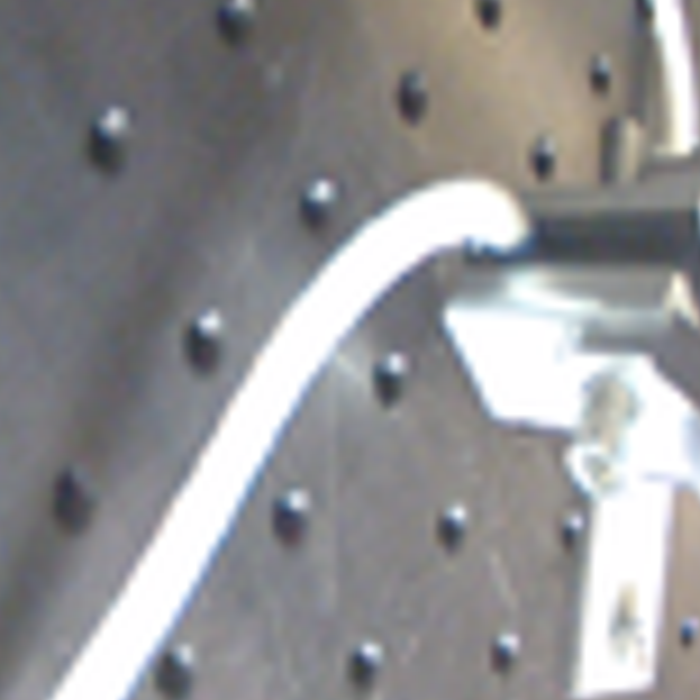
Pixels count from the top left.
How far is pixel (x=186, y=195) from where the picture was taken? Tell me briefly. Looks like 127 millimetres.
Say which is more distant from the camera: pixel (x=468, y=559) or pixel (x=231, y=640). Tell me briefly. Pixel (x=468, y=559).
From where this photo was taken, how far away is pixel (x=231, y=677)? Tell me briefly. I'd estimate 132 millimetres.
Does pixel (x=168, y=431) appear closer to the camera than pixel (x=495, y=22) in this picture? yes
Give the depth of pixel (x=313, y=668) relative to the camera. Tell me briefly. Estimated at 142 millimetres.
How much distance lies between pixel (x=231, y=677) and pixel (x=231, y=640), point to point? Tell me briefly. 4 millimetres or so.
